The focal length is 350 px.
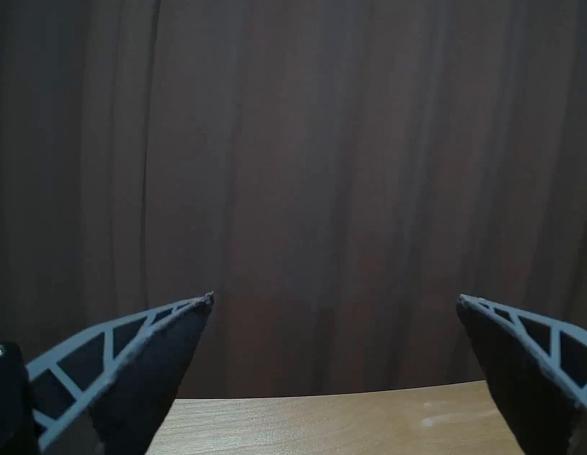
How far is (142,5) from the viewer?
2.090 ft

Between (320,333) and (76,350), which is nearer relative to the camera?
(76,350)

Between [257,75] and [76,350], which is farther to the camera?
[257,75]

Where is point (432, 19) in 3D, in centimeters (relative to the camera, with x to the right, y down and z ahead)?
(30.0, -46.0, 69.3)

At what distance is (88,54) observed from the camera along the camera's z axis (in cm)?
65.4

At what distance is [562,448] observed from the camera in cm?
5.7

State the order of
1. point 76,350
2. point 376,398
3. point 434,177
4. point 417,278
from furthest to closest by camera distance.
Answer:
point 417,278, point 434,177, point 376,398, point 76,350

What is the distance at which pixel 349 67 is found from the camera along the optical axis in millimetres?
709

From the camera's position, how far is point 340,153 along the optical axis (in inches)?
30.03

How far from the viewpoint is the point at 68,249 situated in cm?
76.6

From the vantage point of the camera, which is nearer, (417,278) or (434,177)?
(434,177)

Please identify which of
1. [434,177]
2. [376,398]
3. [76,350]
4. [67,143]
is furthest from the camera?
[434,177]

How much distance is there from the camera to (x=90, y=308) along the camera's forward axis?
0.812 meters

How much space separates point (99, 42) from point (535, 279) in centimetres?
124.4

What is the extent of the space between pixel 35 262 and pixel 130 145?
349 millimetres

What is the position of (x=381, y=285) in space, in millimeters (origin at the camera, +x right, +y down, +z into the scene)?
(220, 151, 875)

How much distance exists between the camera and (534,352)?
67mm

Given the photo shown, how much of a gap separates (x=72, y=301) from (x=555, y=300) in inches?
52.35

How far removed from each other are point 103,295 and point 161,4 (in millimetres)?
630

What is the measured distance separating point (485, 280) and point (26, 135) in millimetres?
1151

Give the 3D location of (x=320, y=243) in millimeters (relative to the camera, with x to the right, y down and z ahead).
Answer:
(61, 38, 822)

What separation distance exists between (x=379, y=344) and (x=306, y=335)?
20.6 cm

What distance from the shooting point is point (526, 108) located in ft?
2.540
